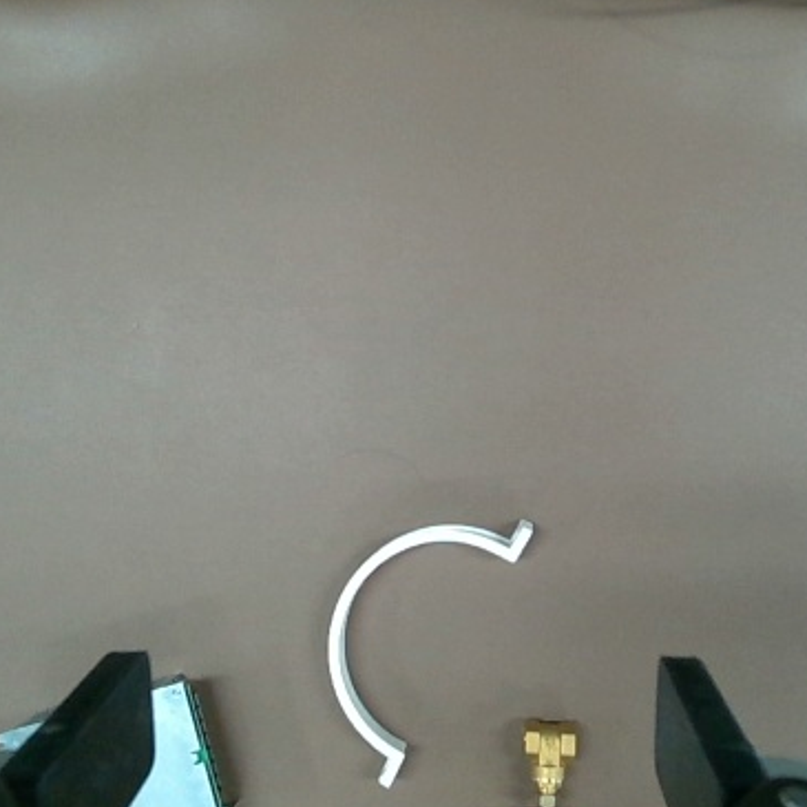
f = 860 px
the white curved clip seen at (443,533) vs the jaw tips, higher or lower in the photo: higher
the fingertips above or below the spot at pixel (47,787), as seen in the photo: above
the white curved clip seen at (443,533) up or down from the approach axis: down
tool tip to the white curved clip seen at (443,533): 41.5cm
